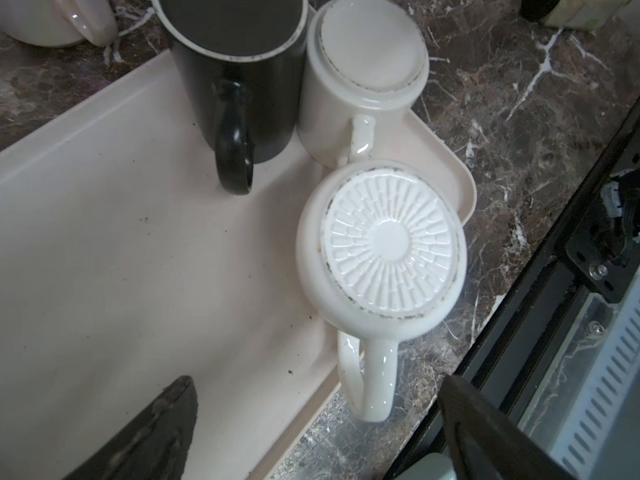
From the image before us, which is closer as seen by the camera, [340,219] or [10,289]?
[340,219]

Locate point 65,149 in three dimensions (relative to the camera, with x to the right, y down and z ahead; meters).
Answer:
(-0.189, -0.063, 0.200)

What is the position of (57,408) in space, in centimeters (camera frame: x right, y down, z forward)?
(-16.4, 9.8, 16.6)

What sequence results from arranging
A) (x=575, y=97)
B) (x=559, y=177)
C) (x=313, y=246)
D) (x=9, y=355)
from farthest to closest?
(x=575, y=97), (x=559, y=177), (x=9, y=355), (x=313, y=246)

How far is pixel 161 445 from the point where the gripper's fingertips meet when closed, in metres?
0.047

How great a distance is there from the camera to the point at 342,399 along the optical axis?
19.8cm

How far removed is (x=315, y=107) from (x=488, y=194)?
0.619 ft

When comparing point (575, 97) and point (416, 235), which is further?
point (575, 97)

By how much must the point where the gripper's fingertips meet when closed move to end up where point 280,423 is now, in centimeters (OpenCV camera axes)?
(-2.7, 6.8, 9.2)

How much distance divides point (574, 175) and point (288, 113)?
1.010ft

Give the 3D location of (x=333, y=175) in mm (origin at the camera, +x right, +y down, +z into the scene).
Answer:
(7, -31, 141)

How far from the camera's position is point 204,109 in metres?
0.172

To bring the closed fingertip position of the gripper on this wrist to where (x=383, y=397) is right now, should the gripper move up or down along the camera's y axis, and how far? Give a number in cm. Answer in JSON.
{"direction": "down", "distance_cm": 1.9}

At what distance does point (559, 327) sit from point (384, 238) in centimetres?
22.3

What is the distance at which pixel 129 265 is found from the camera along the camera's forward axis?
191mm

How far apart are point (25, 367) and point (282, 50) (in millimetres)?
237

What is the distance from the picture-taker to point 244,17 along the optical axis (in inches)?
5.46

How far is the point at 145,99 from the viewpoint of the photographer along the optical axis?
219mm

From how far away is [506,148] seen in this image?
276mm

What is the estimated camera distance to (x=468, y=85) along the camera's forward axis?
28.6 centimetres

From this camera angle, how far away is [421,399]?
0.209 meters

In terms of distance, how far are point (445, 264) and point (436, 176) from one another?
0.459ft

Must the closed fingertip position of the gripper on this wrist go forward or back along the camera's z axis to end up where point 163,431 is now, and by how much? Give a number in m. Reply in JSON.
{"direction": "back", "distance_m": 0.021}

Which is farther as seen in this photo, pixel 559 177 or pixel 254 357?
pixel 559 177

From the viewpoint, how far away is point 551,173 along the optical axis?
0.918ft

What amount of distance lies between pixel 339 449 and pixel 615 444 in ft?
0.770

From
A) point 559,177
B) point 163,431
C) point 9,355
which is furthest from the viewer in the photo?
point 559,177
